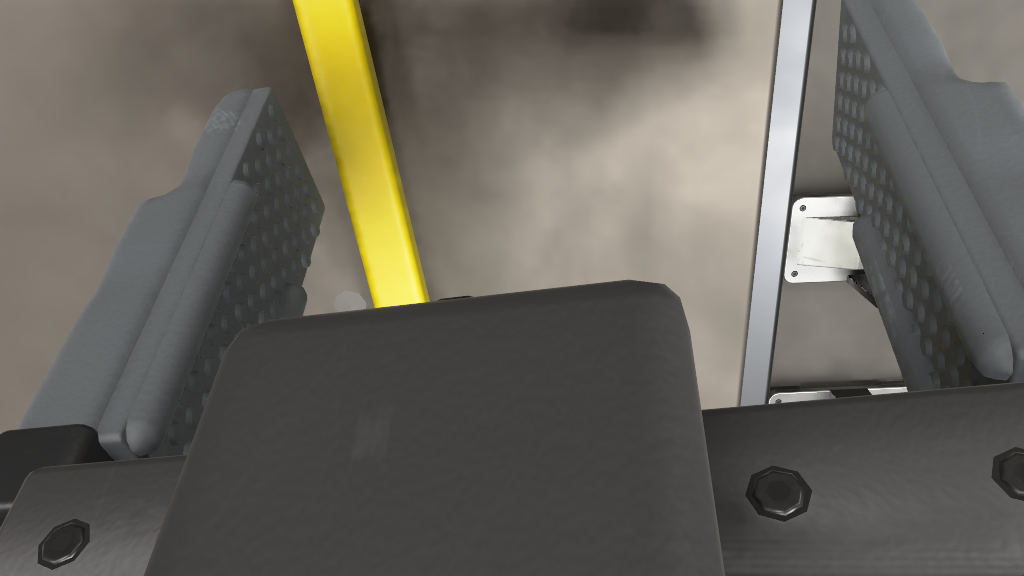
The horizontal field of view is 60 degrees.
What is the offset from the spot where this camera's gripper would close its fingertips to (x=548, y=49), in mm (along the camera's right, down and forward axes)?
(0, -17, 23)

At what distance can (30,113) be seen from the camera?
177mm

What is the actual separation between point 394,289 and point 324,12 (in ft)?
0.187

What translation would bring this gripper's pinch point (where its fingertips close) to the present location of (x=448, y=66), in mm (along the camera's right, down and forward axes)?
(-20, -14, 23)

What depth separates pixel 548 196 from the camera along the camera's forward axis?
0.191 m

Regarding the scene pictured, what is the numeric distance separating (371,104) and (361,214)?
0.88 inches

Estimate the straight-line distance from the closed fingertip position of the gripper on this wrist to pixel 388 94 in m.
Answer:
0.042

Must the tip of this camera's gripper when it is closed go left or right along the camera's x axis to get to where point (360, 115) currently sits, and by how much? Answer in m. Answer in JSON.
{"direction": "left", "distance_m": 0.037}

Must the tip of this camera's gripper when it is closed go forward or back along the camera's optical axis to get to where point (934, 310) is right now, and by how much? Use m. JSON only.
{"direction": "back", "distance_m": 0.048}

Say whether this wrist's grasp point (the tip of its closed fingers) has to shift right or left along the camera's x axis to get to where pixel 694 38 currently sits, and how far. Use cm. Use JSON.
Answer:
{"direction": "right", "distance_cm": 3.0}

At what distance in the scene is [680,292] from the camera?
20.3 centimetres

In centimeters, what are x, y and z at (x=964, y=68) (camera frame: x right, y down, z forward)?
(54.1, -26.2, 105.4)

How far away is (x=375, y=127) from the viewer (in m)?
0.172

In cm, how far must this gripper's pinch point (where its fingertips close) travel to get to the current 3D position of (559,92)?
2.9

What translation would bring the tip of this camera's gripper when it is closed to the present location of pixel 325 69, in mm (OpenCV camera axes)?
(-43, -10, 11)

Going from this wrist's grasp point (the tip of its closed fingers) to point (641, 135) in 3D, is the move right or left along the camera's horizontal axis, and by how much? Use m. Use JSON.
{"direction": "right", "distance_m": 0.020}

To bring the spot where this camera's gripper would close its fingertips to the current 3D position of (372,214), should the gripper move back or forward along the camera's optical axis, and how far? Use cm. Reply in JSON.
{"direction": "forward", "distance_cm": 2.3}

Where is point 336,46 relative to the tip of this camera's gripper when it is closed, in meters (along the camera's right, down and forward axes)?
(-0.040, -0.014, 0.010)

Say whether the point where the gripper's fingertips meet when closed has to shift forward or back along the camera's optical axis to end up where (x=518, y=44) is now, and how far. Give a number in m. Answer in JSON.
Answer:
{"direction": "forward", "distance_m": 0.023}
